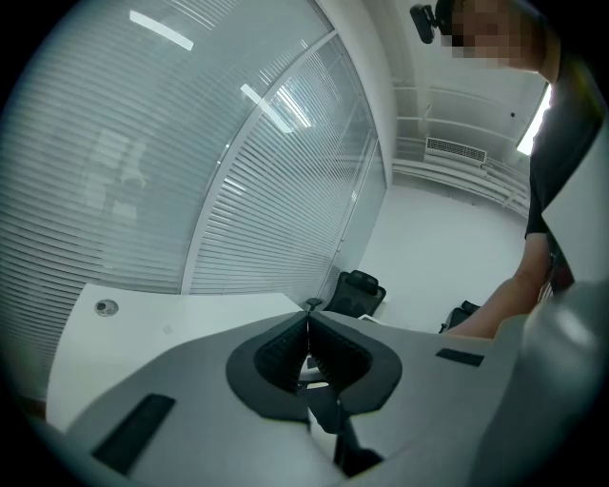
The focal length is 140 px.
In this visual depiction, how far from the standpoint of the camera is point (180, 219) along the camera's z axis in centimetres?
34.0

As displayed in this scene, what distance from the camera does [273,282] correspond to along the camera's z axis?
746 millimetres

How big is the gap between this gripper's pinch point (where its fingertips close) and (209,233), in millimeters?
459

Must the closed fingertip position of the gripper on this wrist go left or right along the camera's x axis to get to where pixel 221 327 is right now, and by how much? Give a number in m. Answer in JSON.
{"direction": "left", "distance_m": 0.249}

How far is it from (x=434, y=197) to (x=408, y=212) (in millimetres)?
553

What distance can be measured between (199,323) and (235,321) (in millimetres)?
114

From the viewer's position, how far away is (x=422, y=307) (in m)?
1.62

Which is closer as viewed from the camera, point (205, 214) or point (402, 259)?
point (205, 214)

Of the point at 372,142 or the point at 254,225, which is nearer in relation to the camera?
the point at 254,225

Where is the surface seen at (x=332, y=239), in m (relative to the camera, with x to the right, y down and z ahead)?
(0.211, -0.029, 1.093)

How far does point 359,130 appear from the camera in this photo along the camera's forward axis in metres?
0.89

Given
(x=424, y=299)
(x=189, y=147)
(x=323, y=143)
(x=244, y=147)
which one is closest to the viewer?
(x=189, y=147)

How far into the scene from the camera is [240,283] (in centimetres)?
58.1

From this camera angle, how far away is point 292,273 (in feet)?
2.78

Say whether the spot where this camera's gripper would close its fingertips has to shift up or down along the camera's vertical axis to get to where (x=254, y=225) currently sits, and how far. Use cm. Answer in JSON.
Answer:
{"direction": "up", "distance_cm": 12.1}

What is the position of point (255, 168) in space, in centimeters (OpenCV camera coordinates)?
(-17.8, -26.7, 46.7)

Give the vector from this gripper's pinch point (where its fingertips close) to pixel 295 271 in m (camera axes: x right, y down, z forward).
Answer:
(-0.068, 0.122, 0.754)

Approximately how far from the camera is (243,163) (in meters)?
0.43

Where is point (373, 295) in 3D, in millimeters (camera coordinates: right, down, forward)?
(639, 492, 1228)

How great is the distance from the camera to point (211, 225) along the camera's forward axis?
0.42m

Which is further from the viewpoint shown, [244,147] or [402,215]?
[402,215]

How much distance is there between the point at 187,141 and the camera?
27.7 cm

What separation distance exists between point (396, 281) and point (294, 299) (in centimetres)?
162.5

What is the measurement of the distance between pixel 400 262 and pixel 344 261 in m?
1.02

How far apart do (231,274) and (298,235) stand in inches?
15.36

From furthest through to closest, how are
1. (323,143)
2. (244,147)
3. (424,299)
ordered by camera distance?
(424,299) → (323,143) → (244,147)

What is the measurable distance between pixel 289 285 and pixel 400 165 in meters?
2.31
